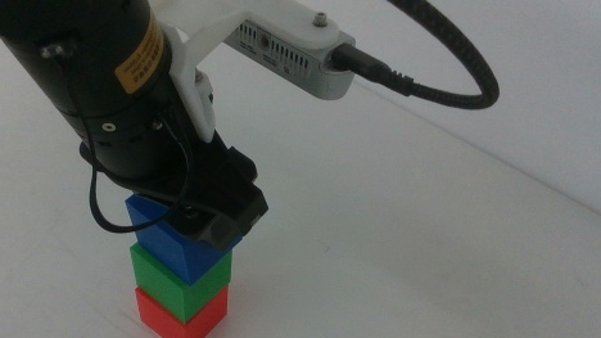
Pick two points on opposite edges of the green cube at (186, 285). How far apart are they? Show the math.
Actual size: about 6.1 cm
Edge pixels: (136, 281), (220, 289)
Size in pixels = sqrt((220 - 136)^2 + (289 - 281)^2) = 84 px
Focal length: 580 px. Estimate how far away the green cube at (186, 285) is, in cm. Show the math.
Distance from the camera = focal length * actual size / size in pixels = 580 * 6.1 / 84 = 42.1 cm
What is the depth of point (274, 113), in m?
0.63
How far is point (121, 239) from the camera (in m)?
0.52
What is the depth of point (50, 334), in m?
0.47
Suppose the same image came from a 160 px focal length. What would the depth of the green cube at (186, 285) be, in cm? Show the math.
Distance from the camera = focal length * actual size / size in pixels = 160 * 6.1 / 84 = 11.6 cm
